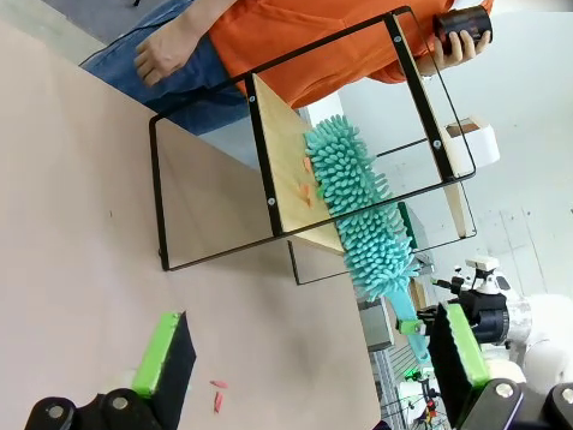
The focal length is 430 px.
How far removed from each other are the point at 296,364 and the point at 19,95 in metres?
0.633

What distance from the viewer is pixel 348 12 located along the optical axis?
641 mm

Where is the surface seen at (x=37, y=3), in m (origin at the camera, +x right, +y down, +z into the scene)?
(-0.875, -0.734, 1.214)

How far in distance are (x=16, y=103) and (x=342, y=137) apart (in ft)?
1.356

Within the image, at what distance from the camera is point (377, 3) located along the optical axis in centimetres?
63.2

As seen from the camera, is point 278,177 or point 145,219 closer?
point 278,177

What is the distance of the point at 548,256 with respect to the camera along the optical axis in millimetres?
3219

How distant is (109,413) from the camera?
89 mm

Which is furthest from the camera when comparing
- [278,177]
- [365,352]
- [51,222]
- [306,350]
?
[365,352]

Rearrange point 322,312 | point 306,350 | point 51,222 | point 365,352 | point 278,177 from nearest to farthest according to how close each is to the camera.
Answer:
1. point 51,222
2. point 278,177
3. point 306,350
4. point 322,312
5. point 365,352

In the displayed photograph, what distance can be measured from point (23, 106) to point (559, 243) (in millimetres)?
3878

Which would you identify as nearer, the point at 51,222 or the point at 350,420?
the point at 51,222

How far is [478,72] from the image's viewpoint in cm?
298.5

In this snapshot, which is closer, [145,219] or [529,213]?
[145,219]

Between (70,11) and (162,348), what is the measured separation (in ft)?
5.559

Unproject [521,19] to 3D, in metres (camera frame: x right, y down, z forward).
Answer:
(1.685, -1.412, 2.584)

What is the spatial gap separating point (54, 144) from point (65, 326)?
18.9 cm

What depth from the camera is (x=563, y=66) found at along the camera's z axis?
9.740 feet

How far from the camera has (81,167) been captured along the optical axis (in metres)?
0.440

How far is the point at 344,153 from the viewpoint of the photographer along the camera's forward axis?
0.579 meters

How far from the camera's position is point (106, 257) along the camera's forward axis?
0.436 m

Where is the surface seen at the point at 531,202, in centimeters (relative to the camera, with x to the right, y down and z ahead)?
(217.0, -11.1, 342.3)

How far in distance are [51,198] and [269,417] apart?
44.8 centimetres
